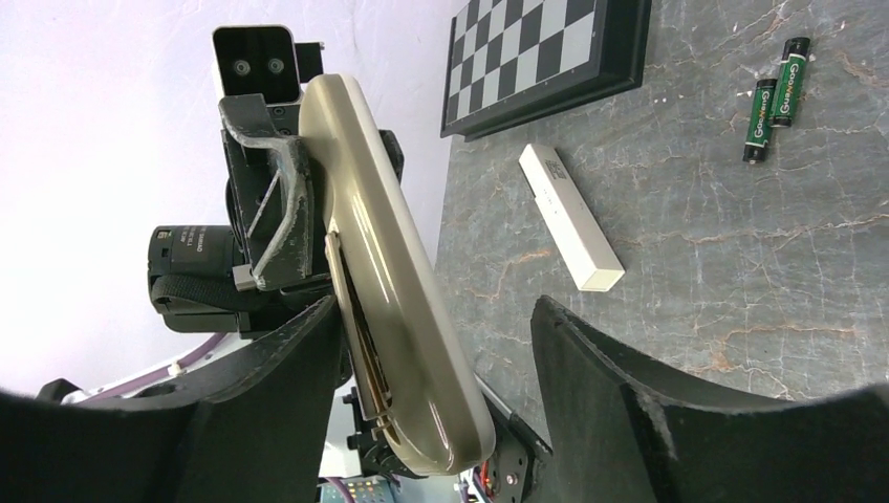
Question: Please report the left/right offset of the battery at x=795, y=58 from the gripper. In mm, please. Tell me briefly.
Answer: Close to 177 mm right.

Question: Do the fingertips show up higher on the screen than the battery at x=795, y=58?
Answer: No.

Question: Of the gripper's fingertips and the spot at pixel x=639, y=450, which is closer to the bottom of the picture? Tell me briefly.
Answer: The spot at pixel x=639, y=450 is nearer the bottom of the picture than the gripper's fingertips.

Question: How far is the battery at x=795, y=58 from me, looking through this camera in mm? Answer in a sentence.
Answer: It's roughly 223 mm from the lens.

